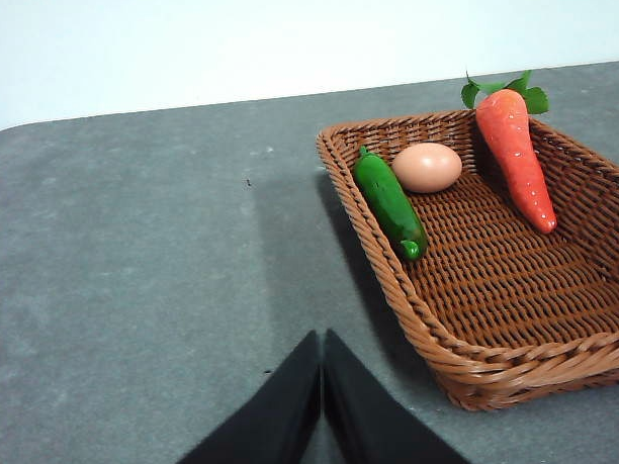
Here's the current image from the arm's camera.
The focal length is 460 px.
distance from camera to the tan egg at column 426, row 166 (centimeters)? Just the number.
38.5
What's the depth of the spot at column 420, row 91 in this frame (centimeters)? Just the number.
71.2
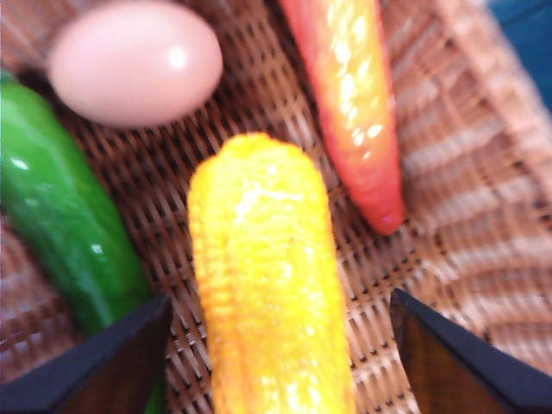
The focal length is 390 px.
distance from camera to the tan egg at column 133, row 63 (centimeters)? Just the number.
13.6
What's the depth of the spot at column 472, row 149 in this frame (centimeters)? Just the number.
13.7
